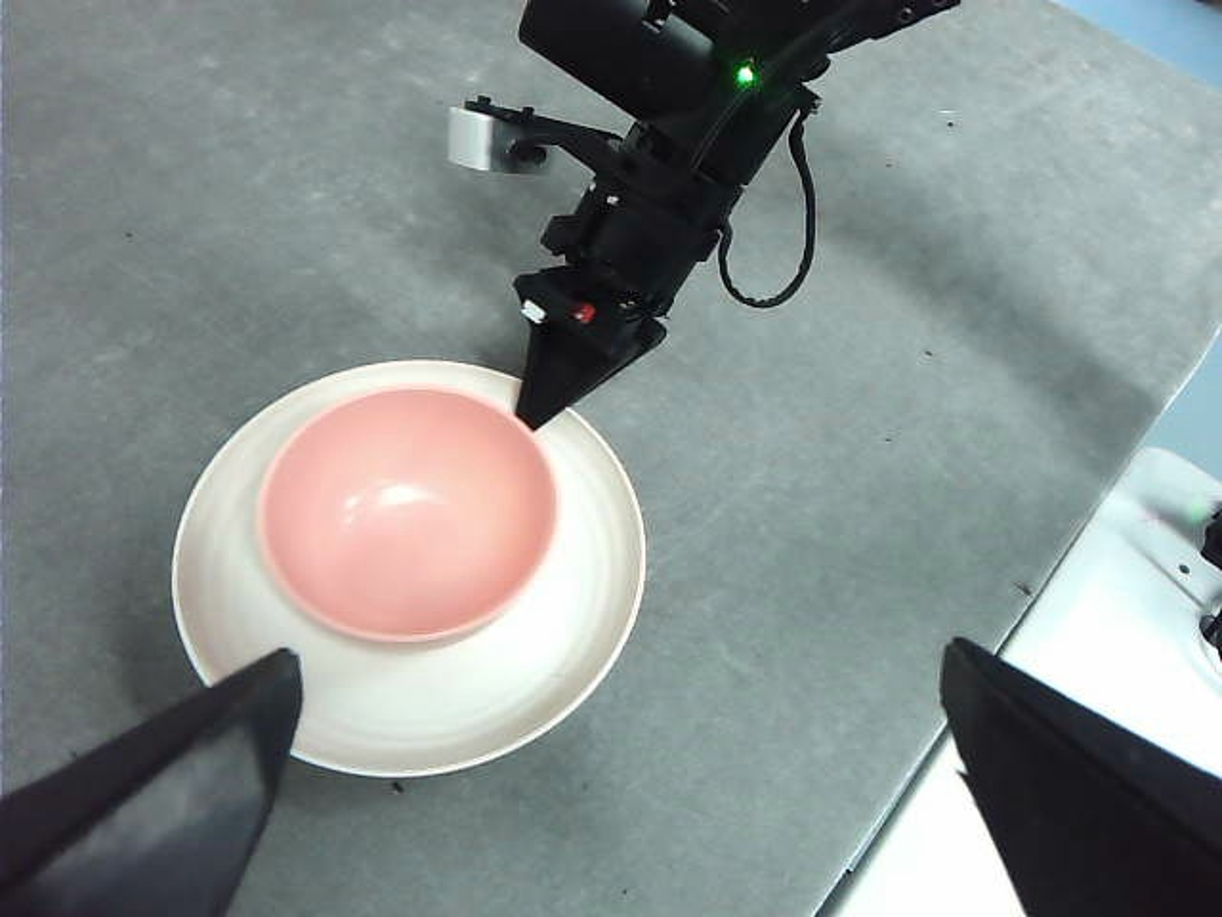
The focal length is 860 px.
Q: Wider than 5cm? I mean the bowl at (409, 501).
A: yes
Q: Who's closer to the camera, the white plate or the bowl at (409, 501)?
A: white plate
Q: How much is the distance from the bowl at (409, 501) to the white plate at (392, 707)? Report lengths in centimeters.
A: 10.0
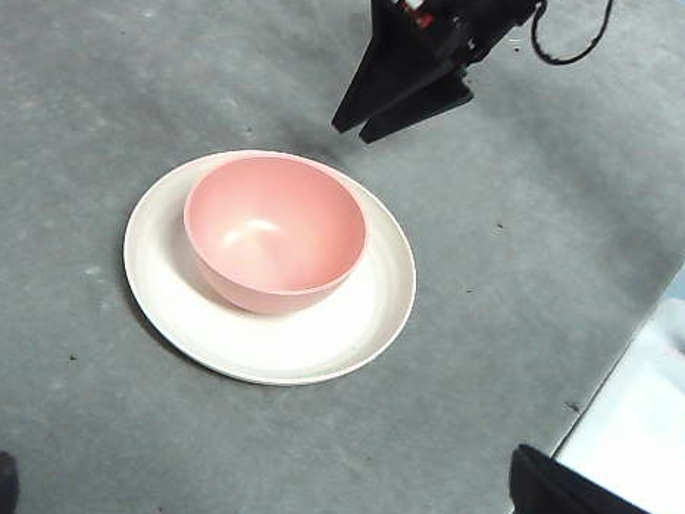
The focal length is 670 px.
Q: How much is the distance from the bowl at (277, 229) to the white plate at (322, 342)? Report lengths in centimeters.
A: 9.8
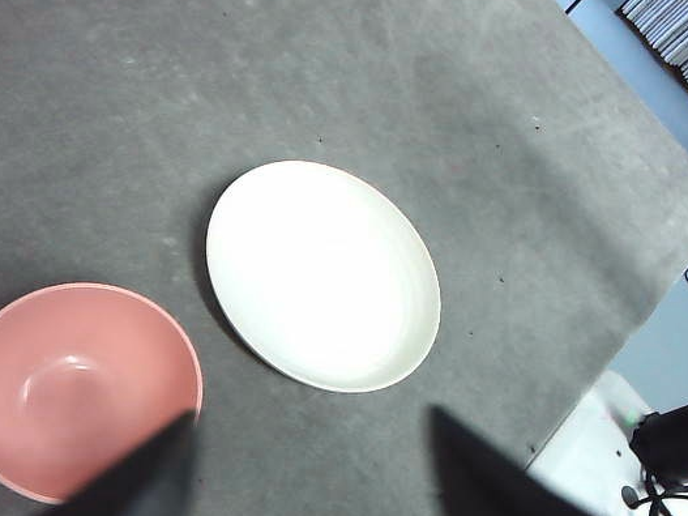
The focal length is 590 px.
Q: How much is the distance from the white plate at (324, 273) to the red bowl at (80, 369)? Report lengths in centimeters.
A: 19.9
